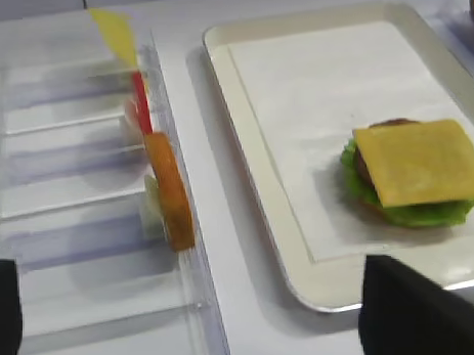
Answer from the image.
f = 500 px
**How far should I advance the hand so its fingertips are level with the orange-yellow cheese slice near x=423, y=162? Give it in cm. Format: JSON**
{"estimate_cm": 28.5}

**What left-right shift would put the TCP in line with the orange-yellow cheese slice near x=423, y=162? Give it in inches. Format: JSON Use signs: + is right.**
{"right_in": 7.7}

